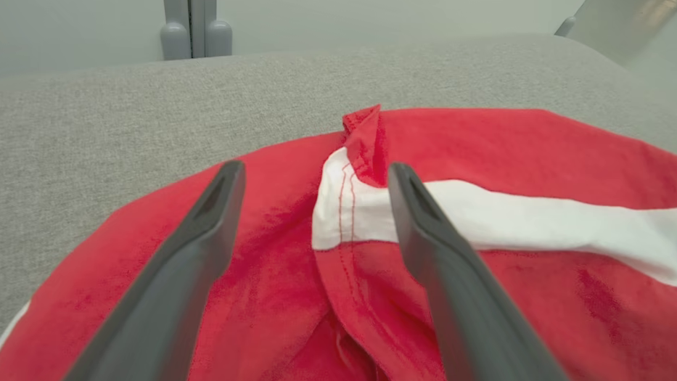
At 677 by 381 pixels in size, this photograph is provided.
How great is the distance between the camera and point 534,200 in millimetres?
160

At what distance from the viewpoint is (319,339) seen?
0.488ft

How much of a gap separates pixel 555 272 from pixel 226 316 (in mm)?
136

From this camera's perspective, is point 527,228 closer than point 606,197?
Yes

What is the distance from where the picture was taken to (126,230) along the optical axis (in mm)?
136

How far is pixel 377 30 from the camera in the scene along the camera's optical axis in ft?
2.233

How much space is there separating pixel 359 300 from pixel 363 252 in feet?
0.062

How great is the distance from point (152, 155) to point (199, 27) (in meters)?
0.413

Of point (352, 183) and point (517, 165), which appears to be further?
point (517, 165)

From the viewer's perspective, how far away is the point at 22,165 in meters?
0.165

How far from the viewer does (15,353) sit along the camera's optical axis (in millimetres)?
110

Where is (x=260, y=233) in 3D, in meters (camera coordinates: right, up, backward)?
(-0.032, -0.017, -0.145)

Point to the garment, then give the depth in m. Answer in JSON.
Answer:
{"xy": [531, 158], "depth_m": 0.172}

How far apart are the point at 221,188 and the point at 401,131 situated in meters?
0.099

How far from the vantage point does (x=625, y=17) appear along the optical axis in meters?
1.915

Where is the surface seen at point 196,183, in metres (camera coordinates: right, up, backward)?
(-0.062, 0.003, -0.150)

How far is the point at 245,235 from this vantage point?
0.465 ft

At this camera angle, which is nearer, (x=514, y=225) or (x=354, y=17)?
(x=514, y=225)
